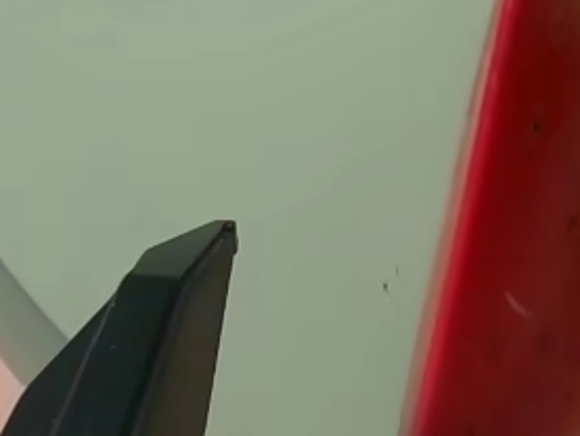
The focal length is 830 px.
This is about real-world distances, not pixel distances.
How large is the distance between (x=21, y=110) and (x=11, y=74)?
0.01 m

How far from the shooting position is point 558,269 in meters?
0.15

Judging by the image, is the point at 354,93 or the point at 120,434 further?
the point at 354,93

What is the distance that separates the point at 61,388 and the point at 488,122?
0.255 ft

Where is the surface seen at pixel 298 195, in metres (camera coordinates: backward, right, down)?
(-0.231, 0.003, -0.006)

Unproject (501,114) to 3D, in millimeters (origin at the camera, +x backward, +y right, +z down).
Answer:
(-132, 34, -17)

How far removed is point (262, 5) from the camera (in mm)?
243

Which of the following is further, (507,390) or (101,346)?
(507,390)

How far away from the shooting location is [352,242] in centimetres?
22.1

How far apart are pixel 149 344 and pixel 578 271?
0.293 feet

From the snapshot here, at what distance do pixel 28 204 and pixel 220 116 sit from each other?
0.240ft

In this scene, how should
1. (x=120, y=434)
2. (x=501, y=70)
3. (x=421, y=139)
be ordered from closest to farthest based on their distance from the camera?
(x=120, y=434) < (x=501, y=70) < (x=421, y=139)

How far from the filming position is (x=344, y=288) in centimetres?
22.0

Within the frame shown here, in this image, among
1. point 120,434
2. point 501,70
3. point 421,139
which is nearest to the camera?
point 120,434

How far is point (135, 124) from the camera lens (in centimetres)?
26.1

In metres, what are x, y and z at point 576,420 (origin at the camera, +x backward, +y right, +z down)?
(-0.158, 0.057, 0.040)

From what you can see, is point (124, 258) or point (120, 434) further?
point (124, 258)

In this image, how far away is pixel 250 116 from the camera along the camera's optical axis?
241mm

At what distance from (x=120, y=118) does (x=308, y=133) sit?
66mm

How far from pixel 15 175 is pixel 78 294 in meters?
0.05

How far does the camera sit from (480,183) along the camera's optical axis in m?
0.13

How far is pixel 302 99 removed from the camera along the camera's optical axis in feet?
0.77

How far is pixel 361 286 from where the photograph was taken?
21.8cm
